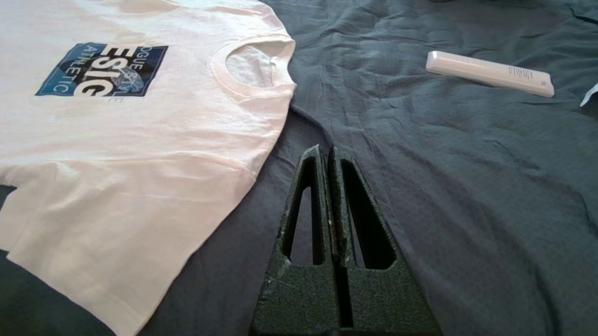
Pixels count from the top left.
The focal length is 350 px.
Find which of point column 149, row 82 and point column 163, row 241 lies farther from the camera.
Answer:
Point column 149, row 82
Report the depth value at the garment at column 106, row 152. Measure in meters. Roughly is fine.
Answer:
About 0.39 meters
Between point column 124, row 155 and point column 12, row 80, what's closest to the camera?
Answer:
Point column 124, row 155
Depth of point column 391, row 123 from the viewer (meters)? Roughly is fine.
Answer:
About 0.47 meters
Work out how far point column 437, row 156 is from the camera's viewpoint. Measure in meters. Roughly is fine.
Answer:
About 0.42 meters
